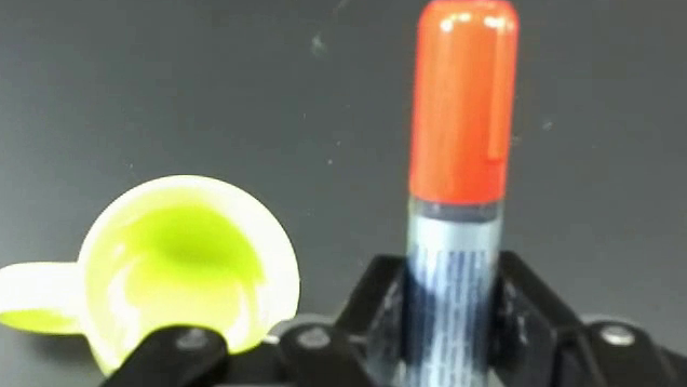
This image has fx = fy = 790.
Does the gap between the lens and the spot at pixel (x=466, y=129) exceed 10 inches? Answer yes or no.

no

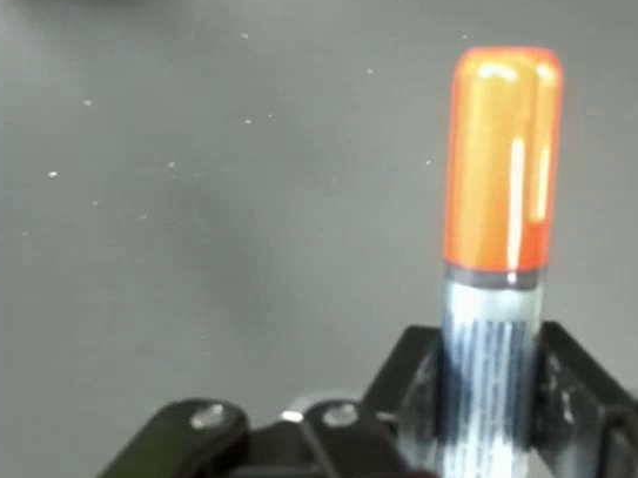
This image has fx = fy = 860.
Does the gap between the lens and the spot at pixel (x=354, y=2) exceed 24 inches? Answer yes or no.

no

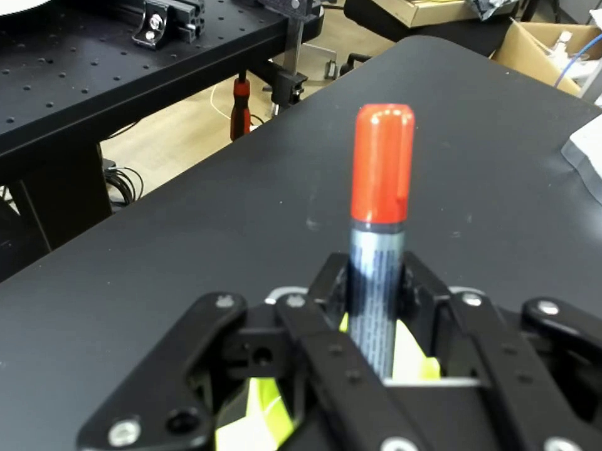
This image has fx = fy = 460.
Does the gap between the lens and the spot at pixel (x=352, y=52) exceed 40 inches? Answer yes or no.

yes

